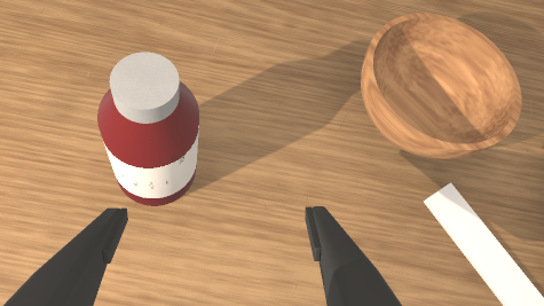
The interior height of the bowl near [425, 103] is 5.2 centimetres.
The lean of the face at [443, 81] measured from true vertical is 38 deg.
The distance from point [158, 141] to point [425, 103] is 21.7 centimetres.
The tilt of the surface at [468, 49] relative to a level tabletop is 79 deg.
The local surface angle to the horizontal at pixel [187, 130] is 60 deg.
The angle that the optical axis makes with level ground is 64 deg.
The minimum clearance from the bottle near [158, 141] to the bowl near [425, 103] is 10.9 centimetres.
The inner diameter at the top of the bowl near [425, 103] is 9.5 centimetres.
